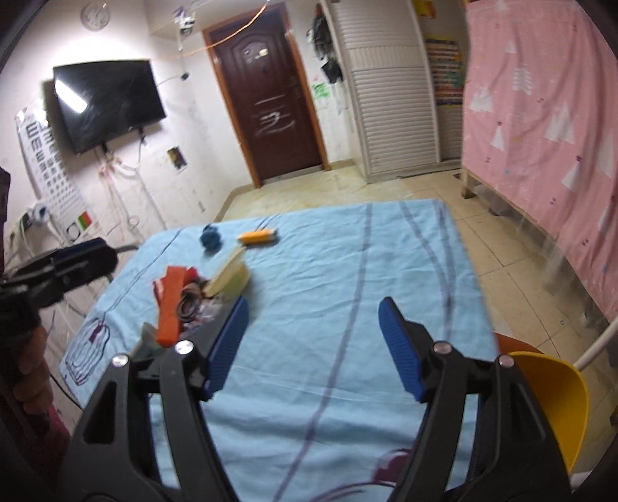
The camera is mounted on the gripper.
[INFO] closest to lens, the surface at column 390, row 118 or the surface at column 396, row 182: The surface at column 390, row 118
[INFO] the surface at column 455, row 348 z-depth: 0.07 m
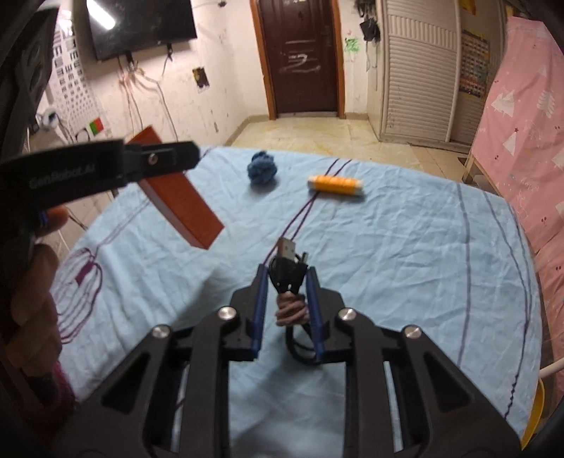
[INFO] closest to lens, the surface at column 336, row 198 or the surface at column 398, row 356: The surface at column 398, row 356
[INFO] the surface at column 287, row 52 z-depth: 1.87 m
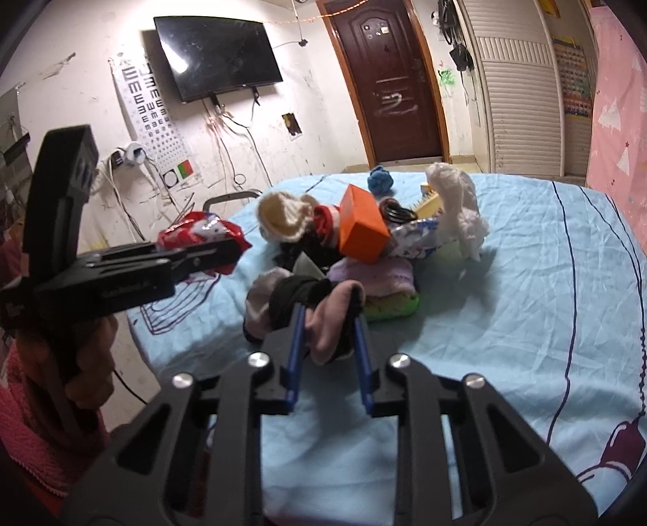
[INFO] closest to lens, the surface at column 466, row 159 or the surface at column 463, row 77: The surface at column 463, row 77
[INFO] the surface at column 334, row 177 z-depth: 0.42 m
